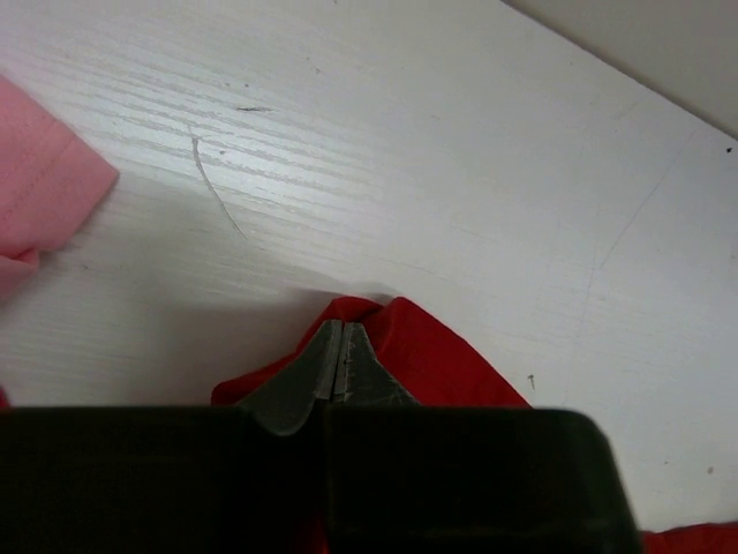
1. depth from camera for the dark red t-shirt @ (449, 364)
21.6 cm
2. From the camera's point of view, is point (623, 421) more than 10 cm away? Yes or no?
yes
3. Which one is less deep in the scene, point (620, 466) or point (191, 70)?
point (191, 70)
4. Depth estimate for point (226, 196), please.
17.0 cm
5. Is point (405, 182) nearer to the camera than point (527, 269), or the other way round?
point (405, 182)
